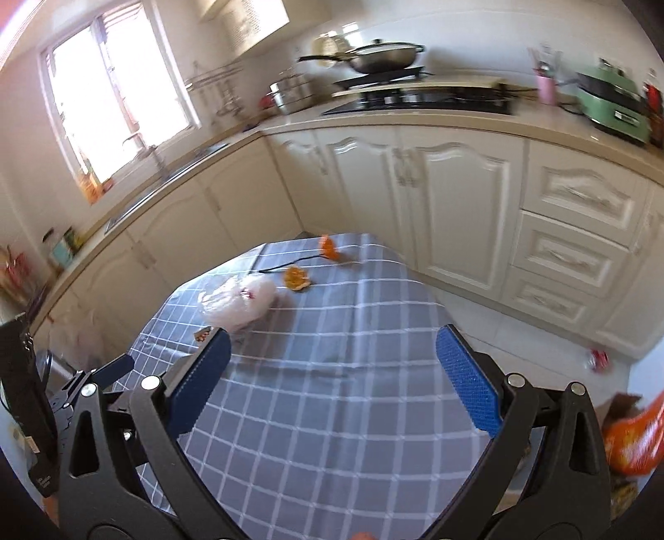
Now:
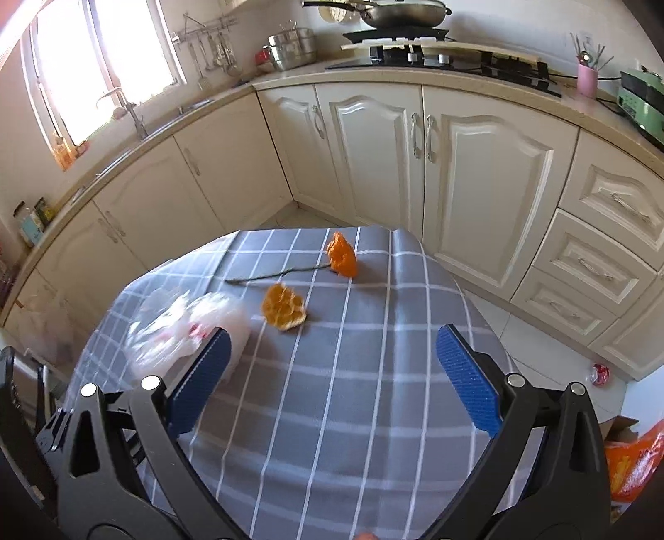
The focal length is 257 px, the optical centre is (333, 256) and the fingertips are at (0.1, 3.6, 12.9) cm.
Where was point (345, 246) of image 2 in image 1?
[330, 242]
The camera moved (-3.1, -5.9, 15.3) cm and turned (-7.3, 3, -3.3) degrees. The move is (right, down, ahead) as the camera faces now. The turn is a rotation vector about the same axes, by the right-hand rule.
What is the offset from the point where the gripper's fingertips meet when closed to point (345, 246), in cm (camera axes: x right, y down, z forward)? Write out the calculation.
Same point in image 1: (330, 242)
Lens distortion: small
With the camera's turn undone = (330, 242) rotated by (7.3, -3, 3.3) degrees = (318, 208)
Parallax in y = 208 - 246 = -38 px
Pixels from centre = 208 - 256 = -48 px
Depth = (focal length × move down - pixels from centre × move ahead) / parallax = (257 × (-5.9) - (-48) × 15.3) / (-38) = (-1516.3 - (-734.4)) / (-38) = -781.9 / (-38) = 20.6 cm
Right of the camera = (x - centre x) × depth / focal length = (345 - 333) × 20.6 / 257 = 1.0 cm
Down from the camera = (y - centre y) × depth / focal length = (246 - 256) × 20.6 / 257 = -0.8 cm
Offset = (right, down, depth) - fingertips = (1.0, -0.8, 20.6) - (0.1, 3.6, 12.9) = (0.9, -4.4, 7.7) cm
Between the fingers? no
